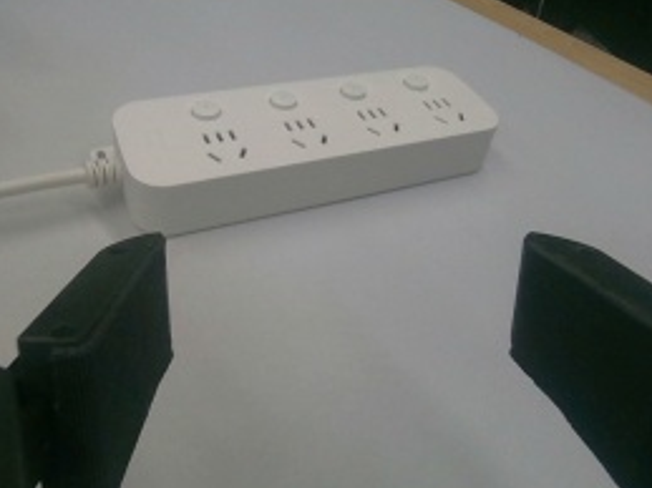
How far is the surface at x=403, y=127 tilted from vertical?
89°

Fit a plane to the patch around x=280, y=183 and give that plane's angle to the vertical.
2°

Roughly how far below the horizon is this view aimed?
45°

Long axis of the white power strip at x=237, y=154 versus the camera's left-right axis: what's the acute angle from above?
26°

